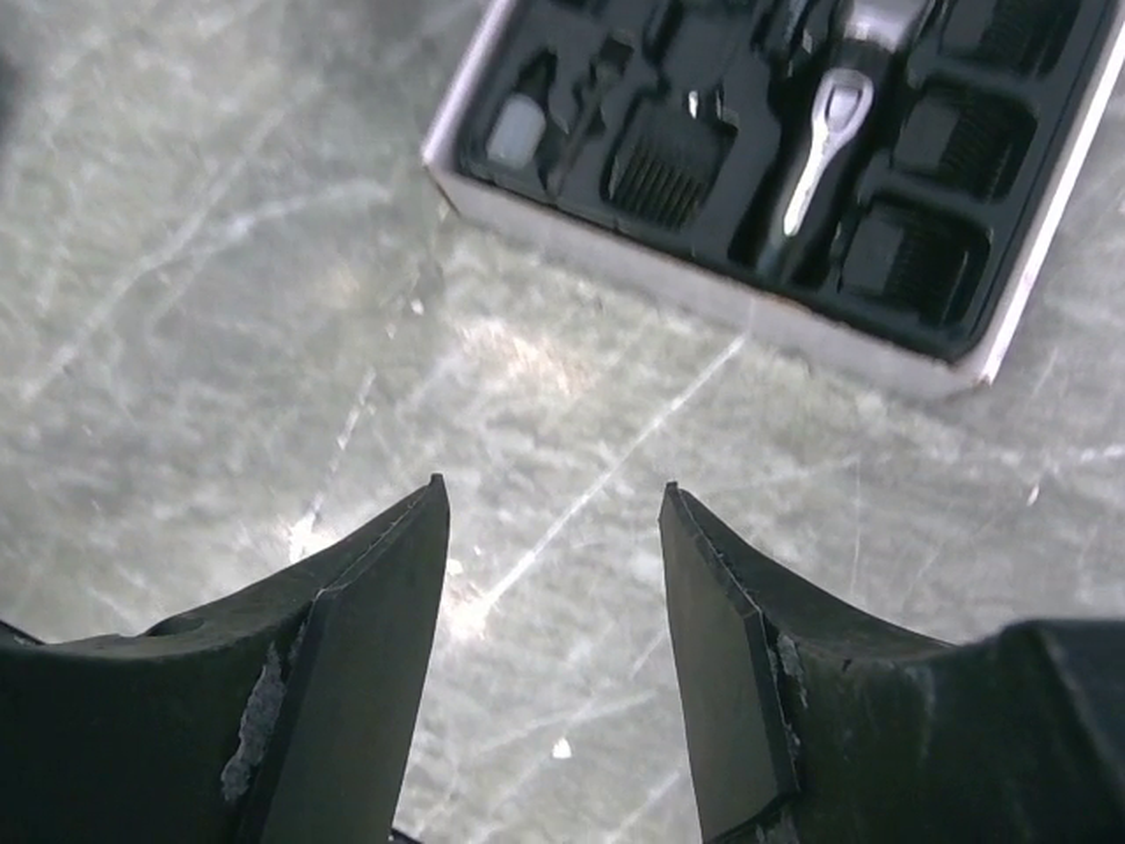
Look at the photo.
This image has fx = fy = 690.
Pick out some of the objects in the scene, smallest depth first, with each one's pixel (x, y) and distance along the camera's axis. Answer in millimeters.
- black brush: [974, 145]; 307 mm
- black brush: [1027, 37]; 308 mm
- black brush: [668, 159]; 324 mm
- black organizer tray: [665, 125]; 326 mm
- black brush: [607, 69]; 330 mm
- small bottle: [519, 129]; 332 mm

